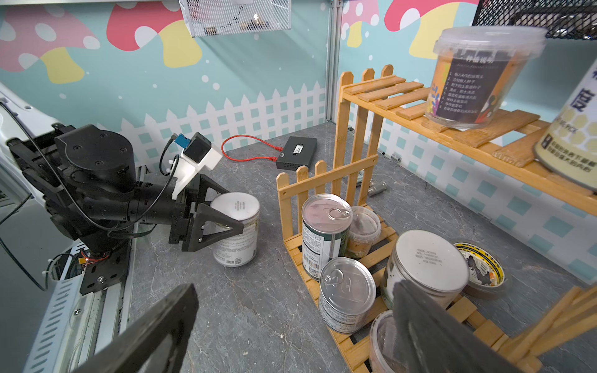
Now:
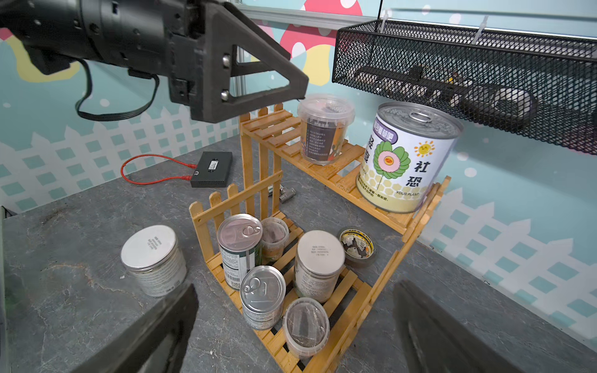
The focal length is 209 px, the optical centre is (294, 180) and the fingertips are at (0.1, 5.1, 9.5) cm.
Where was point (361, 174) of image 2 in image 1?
[556, 137]
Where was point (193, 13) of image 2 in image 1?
out of view
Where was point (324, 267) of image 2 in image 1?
[435, 280]
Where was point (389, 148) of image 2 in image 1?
out of view
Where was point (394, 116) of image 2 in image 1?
out of view
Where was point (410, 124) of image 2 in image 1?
out of view
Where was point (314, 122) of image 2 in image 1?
[467, 56]
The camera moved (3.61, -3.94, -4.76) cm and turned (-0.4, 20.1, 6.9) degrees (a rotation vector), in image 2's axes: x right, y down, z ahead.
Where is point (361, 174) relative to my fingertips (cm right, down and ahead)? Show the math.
Match in image 1: (556, 137)
Lens distortion: small
Without the rotation = (556, 137) rotated by (0.4, -20.1, -6.9) degrees = (417, 128)
Disparity in x = 417 - 361 = 56 px
Pixels from centre = 417 - 294 = 123 px
Depth = (focal length * move right - pixels from centre * move ahead) / disparity = (209 * 3.61 - 123 * (-4.76)) / 56 = (754.49 - (-585.48)) / 56 = 1339.97 / 56 = 23.9 cm
Right of the camera = (x - centre x) * depth / focal length = (361 - 294) * 23.9 / 209 = 7.7 cm
Down from the camera = (y - centre y) * depth / focal length = (174 - 180) * 23.9 / 209 = -0.7 cm
From the fingertips = (right, down, depth) - fingertips = (7.7, -0.7, 23.9) - (0.1, 5.1, 9.5) = (7.6, -5.8, 14.4) cm
Between the fingers? no
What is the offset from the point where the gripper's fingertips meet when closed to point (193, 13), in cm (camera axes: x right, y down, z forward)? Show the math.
Match in image 1: out of view, so can't triangulate
Depth ~ 14.2 cm
Right of the camera ~ -6.9 cm
Down from the camera ~ -10.6 cm
From the fingertips = (right, down, depth) - fingertips = (-6.9, -10.6, 14.2) - (0.1, 5.1, 9.5) = (-7.0, -15.7, 4.7) cm
Between the fingers? no
